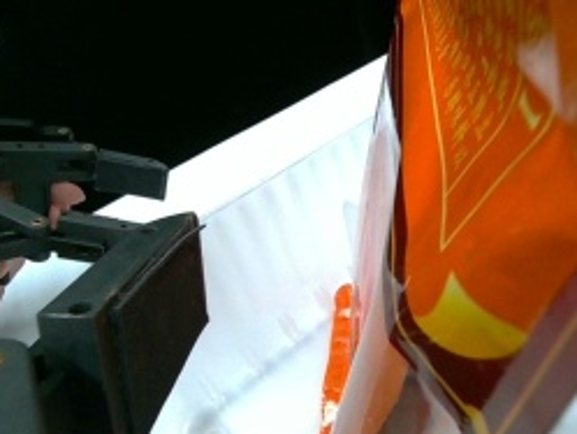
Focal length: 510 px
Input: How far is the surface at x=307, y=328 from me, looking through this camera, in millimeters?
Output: 281 millimeters.
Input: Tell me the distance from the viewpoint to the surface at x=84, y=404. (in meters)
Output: 0.071 meters.
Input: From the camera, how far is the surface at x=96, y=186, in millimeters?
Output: 310 millimeters.
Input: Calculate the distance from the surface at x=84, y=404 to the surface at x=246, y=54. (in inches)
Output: 46.8 inches.
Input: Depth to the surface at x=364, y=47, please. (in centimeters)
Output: 138.3 centimeters.
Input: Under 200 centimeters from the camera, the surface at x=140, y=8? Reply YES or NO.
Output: YES.
